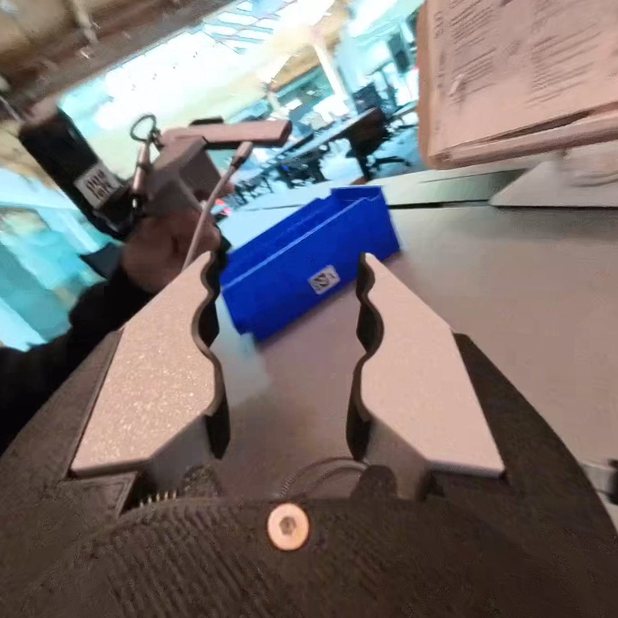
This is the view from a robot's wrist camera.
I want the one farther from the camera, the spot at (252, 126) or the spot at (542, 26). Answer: The spot at (542, 26), I'd say.
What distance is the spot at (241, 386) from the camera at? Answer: Roughly 17.7in from the viewpoint.
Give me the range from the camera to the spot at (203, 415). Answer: Looks like 2.8in.
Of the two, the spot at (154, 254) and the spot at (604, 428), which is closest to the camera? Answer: The spot at (604, 428) is nearer.
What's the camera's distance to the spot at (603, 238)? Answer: 13.5in from the camera.
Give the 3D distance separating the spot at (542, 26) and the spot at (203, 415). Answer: roughly 18.3in
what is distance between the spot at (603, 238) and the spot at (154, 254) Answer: I'd say 16.6in.
